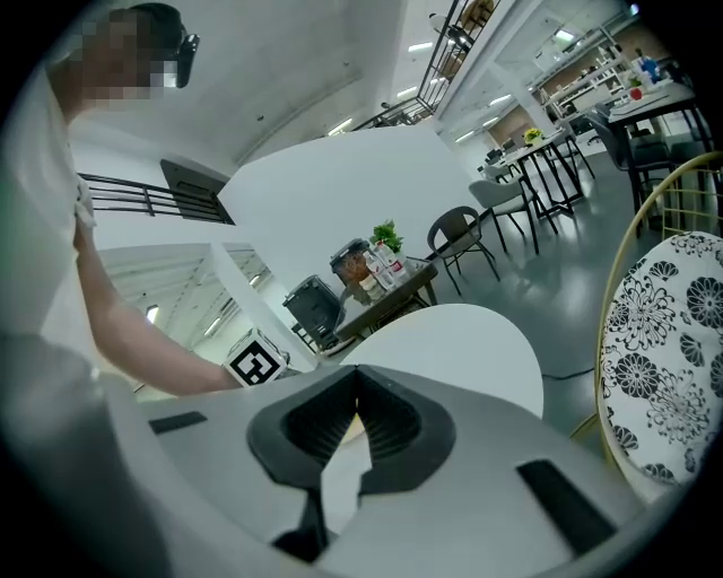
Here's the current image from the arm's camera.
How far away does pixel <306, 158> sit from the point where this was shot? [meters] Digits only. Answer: 2.52
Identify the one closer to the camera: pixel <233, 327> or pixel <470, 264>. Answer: pixel <470, 264>
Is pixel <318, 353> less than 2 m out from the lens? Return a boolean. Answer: false
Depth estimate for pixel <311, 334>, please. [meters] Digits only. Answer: 2.36
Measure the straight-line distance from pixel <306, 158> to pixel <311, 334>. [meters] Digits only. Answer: 2.95
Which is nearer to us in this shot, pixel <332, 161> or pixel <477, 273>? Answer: pixel <477, 273>
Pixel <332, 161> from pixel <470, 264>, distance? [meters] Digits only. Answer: 2.67
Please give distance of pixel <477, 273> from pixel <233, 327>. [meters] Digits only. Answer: 6.97
